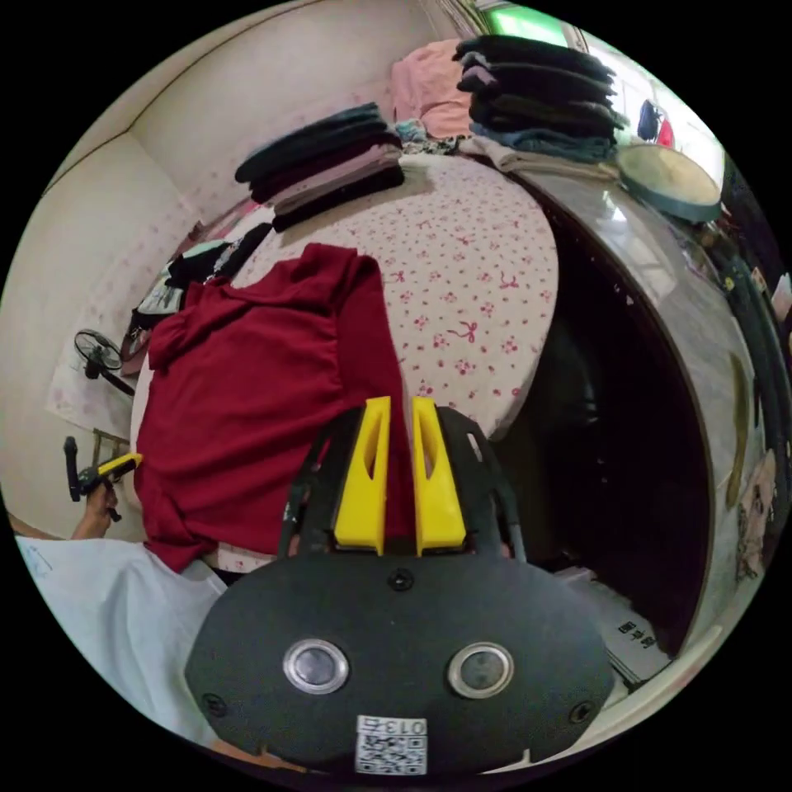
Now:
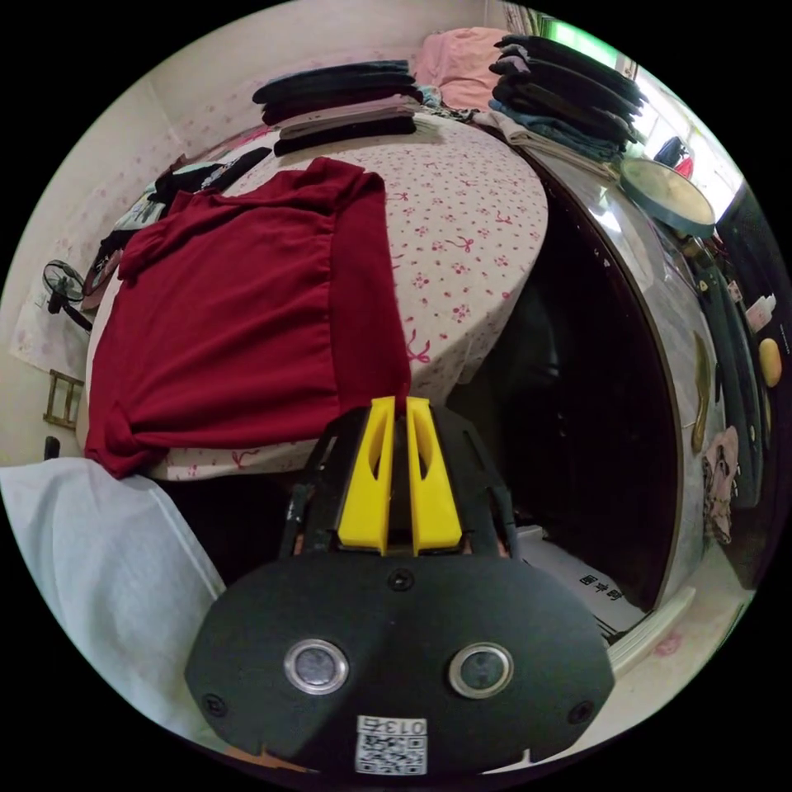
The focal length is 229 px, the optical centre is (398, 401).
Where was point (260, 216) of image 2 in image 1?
[265, 316]
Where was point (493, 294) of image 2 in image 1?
[502, 394]
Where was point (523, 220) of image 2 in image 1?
[530, 277]
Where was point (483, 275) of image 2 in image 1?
[490, 371]
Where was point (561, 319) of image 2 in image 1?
[590, 354]
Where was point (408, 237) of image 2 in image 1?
[409, 333]
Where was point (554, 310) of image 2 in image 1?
[582, 344]
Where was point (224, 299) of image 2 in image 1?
[245, 414]
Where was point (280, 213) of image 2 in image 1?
[282, 315]
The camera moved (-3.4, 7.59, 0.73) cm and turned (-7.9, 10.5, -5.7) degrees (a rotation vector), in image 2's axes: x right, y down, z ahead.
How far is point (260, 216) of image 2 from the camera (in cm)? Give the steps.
In image 1: (265, 316)
Lens distortion: too large to triangulate
Estimated depth ≈ 22.0 cm
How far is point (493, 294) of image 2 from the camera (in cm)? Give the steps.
In image 1: (502, 394)
Lens distortion: too large to triangulate
Estimated depth ≈ 19.6 cm
